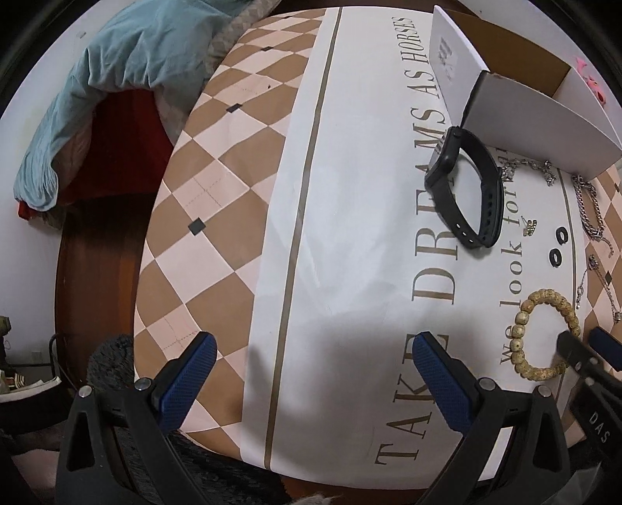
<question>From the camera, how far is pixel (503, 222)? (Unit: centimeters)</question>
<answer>approx. 12.3 cm</answer>
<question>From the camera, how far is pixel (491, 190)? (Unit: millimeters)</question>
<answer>approx. 118 mm</answer>
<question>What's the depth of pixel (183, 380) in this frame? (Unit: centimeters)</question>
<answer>approx. 7.4 cm</answer>
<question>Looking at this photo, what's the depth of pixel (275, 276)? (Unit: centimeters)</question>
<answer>approx. 14.9 cm</answer>
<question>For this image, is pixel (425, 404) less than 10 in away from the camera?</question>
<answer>yes</answer>
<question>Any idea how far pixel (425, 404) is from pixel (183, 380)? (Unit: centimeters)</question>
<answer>approx. 13.3 cm</answer>
